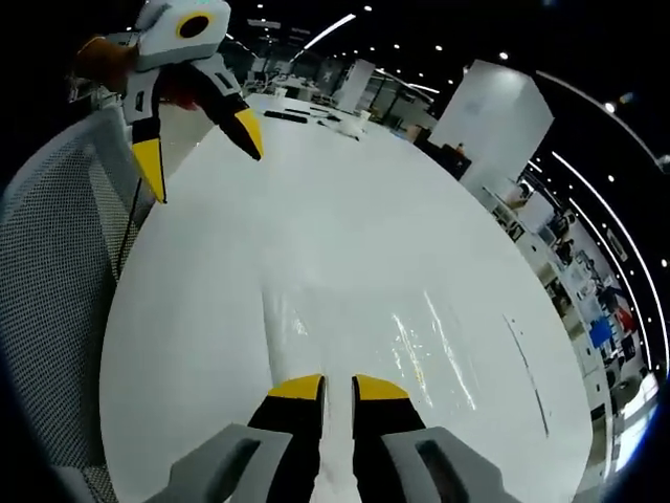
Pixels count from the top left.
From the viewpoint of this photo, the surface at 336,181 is 41.4 cm away.
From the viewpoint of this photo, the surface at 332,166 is 46.4 cm away.
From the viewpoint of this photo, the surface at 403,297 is 26.6 cm away.
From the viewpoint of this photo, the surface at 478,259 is 45.2 cm away.
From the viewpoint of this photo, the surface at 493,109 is 151.1 cm away.
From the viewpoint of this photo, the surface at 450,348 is 23.7 cm away.
